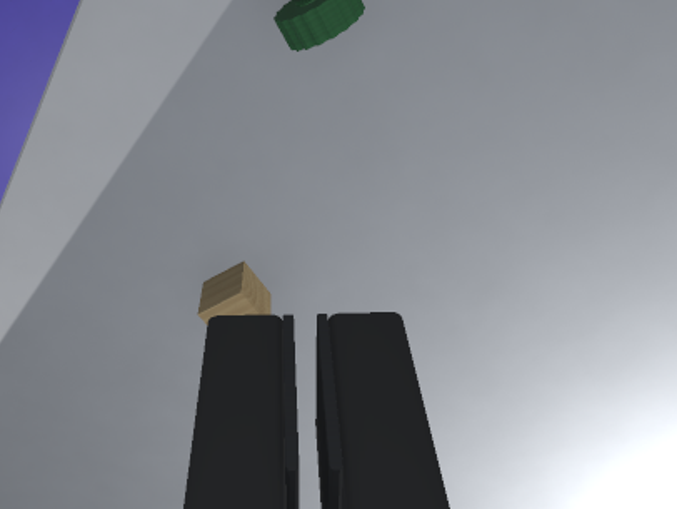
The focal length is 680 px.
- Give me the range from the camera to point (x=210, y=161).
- 0.446 metres from the camera.
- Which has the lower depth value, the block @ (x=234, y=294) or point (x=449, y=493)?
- The block @ (x=234, y=294) is nearer.
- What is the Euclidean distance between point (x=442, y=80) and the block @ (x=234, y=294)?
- They're about 0.198 metres apart.
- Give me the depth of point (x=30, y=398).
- 0.563 metres.
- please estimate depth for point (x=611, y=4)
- That's 0.404 metres.
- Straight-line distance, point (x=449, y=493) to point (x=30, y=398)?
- I get 0.383 metres.
